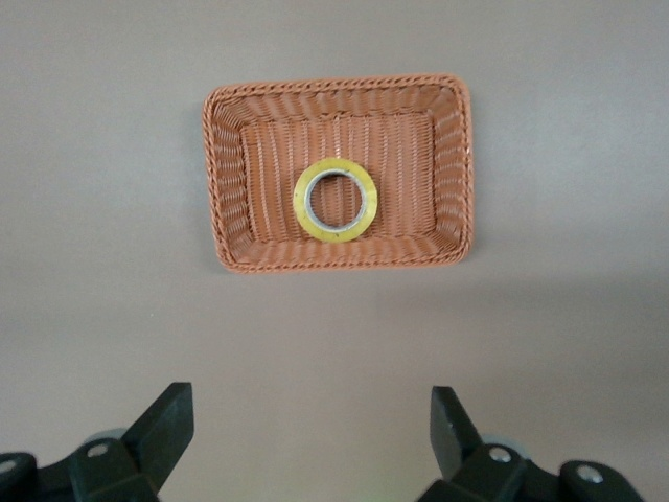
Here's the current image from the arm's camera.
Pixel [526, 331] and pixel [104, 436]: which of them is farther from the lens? Pixel [526, 331]
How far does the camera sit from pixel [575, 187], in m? 0.589 metres
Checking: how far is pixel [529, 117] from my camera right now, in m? 0.577 metres
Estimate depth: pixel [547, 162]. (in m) 0.585 metres
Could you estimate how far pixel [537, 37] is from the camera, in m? 0.562 metres
